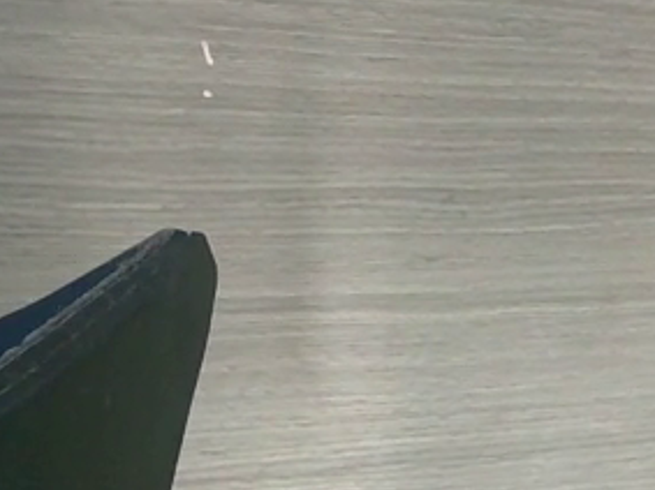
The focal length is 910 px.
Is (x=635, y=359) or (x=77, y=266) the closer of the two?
(x=77, y=266)

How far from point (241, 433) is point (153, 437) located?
0.256 meters

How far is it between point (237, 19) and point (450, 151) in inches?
4.29

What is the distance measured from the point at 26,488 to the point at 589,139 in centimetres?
36.1

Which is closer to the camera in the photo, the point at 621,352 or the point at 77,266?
the point at 77,266

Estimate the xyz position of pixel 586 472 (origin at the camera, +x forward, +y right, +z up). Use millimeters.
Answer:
(402, 115, -101)

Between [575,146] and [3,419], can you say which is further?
[575,146]

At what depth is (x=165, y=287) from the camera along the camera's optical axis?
131 millimetres

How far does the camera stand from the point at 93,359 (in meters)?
0.109

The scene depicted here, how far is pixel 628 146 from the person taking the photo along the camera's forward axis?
41.8 cm

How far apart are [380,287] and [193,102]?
110mm

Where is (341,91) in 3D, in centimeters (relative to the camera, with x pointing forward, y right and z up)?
(39.8, 0.6, 6.7)

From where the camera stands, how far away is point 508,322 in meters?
0.402

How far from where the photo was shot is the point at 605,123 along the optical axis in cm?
41.8

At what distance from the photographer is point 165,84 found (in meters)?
0.387

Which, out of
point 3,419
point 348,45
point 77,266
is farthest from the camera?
point 348,45

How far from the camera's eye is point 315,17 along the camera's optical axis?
0.399 metres

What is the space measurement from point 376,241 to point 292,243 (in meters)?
0.035

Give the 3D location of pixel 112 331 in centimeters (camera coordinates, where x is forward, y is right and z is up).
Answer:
(11.3, -2.5, -1.0)

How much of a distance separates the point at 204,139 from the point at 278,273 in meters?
0.063

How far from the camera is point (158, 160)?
0.384 m

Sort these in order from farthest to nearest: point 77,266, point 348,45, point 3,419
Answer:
point 348,45
point 77,266
point 3,419

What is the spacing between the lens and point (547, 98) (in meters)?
0.414
